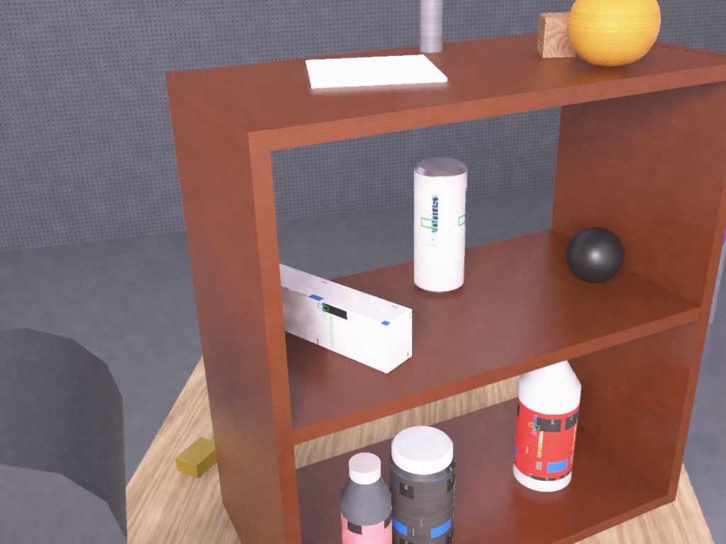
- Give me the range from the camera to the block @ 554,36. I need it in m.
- 0.700 metres
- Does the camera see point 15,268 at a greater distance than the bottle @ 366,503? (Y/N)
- Y
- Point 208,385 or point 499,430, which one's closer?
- Point 208,385
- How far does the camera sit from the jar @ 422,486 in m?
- 0.742 metres
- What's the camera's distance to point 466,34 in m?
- 3.615 metres
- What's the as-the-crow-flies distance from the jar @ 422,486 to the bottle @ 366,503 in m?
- 0.057 metres
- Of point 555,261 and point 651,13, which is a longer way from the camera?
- Point 555,261
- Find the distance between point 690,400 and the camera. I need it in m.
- 0.825 metres
